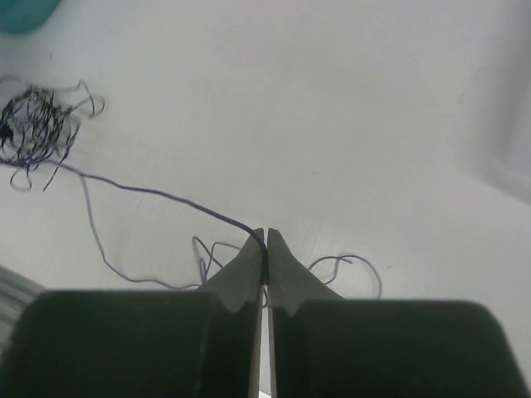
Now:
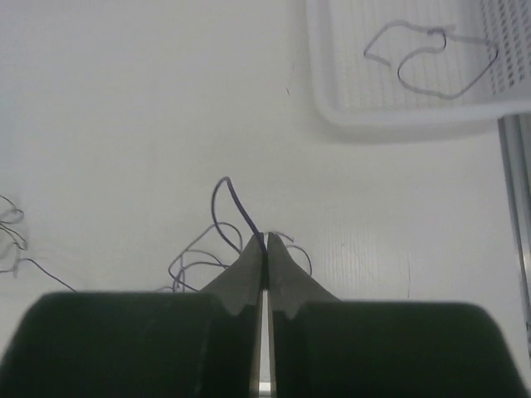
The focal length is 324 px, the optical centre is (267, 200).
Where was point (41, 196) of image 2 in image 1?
[128, 110]
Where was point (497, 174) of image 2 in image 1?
out of view
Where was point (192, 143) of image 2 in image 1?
[318, 126]
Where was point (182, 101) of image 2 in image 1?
[326, 75]
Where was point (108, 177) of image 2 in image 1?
[210, 121]
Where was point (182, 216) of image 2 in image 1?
[276, 201]
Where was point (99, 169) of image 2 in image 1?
[203, 108]
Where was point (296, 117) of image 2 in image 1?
[445, 148]
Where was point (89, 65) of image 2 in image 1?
out of view
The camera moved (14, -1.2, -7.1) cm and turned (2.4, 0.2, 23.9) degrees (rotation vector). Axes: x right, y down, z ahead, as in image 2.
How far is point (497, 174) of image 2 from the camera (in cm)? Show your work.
Match in image 1: out of view, so can't triangulate
Depth ≈ 45.9 cm
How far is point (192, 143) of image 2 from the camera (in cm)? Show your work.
Match in image 1: (318, 126)
Lens distortion: small
Without the rotation = (318, 126) rotated by (-2.4, -0.2, -23.9) degrees = (285, 126)
Parallax in x = 285 - 192 = 93 px
Pixels from centre = 285 - 267 = 18 px
Depth = (focal length · move right - pixels from centre · move ahead) / parallax = (324 · 14 - 18 · (-7.1)) / 93 = (4536 - (-127.8)) / 93 = 4663.8 / 93 = 50.1 cm
